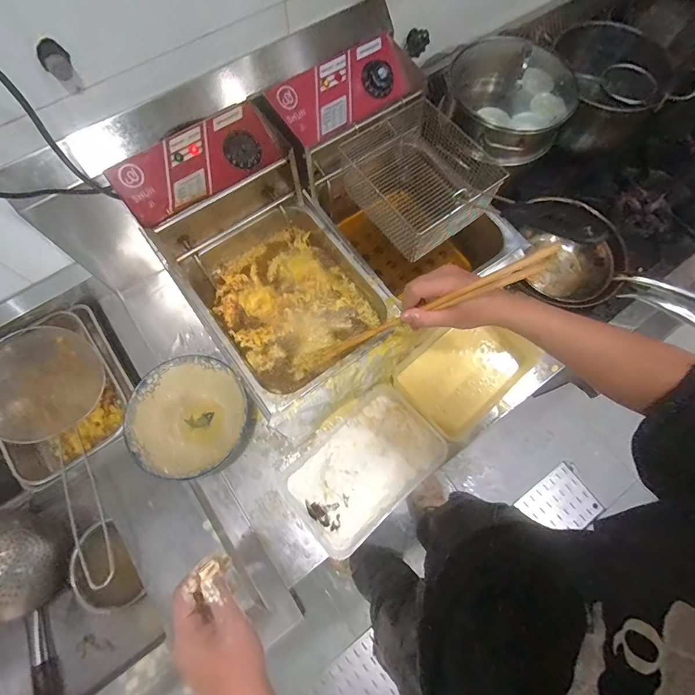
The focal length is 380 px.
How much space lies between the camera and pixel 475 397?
2.338ft

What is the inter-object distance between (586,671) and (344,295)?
0.551m

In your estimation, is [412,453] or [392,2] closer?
[412,453]

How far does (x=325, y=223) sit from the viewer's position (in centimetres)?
68.0

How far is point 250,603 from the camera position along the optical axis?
0.651 meters

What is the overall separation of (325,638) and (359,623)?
0.132m

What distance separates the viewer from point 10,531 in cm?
96.3

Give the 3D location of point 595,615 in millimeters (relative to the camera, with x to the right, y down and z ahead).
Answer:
(197, 213, 300)

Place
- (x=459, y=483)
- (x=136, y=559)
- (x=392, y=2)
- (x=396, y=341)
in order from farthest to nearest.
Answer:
(x=459, y=483) → (x=392, y=2) → (x=136, y=559) → (x=396, y=341)

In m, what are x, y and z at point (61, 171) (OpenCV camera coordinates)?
(-0.440, -0.271, 0.582)

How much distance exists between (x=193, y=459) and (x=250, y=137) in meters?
0.545

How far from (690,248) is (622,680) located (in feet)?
3.516

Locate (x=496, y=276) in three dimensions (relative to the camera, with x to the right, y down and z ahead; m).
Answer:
(0.166, -0.079, 0.421)

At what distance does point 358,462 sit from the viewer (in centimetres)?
65.6

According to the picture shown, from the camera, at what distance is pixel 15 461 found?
2.246 ft

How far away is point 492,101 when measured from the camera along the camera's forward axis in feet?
2.906

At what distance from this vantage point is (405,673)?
0.598m

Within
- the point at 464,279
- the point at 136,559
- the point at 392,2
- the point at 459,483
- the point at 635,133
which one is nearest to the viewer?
the point at 464,279

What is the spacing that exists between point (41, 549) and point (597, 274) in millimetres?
1525

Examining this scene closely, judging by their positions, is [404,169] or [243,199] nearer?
[243,199]

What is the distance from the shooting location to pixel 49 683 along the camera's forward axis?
902mm

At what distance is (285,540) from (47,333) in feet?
1.975

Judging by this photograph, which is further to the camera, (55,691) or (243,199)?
(55,691)
